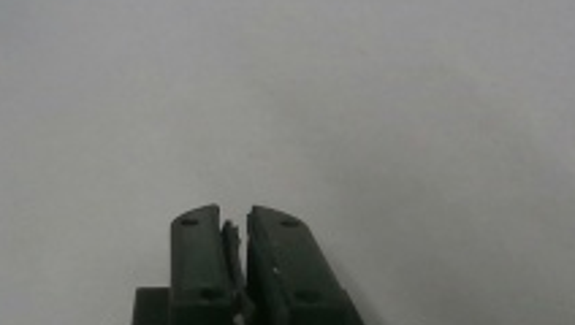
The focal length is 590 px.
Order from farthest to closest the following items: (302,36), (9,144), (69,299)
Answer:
(302,36)
(9,144)
(69,299)

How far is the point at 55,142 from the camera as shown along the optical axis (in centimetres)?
15.5

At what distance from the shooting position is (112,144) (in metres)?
0.15

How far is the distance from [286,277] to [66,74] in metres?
0.12

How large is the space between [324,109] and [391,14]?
38 millimetres

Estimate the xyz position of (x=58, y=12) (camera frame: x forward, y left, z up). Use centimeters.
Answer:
(18.3, 7.3, 4.8)

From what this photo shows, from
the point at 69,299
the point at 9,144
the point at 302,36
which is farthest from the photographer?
the point at 302,36

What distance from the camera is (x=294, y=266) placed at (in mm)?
85

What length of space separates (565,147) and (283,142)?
65mm

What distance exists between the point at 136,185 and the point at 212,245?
62 mm

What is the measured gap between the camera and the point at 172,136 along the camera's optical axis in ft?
0.51

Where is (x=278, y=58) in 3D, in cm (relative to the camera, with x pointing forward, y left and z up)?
(17.0, 0.3, 2.9)

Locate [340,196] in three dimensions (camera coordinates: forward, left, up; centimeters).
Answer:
(14.6, -1.2, -0.8)

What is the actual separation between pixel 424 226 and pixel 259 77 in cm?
6.0

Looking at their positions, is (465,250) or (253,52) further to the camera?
(253,52)

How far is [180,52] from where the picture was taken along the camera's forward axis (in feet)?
0.56

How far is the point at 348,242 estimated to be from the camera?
0.14 metres

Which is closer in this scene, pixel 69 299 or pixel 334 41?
pixel 69 299

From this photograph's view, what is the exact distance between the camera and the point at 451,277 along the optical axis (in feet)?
0.44

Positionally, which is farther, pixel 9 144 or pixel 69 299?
pixel 9 144

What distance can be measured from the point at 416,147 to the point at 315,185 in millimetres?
26

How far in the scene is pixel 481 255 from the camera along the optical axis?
13.8cm

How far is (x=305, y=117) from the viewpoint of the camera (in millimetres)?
159
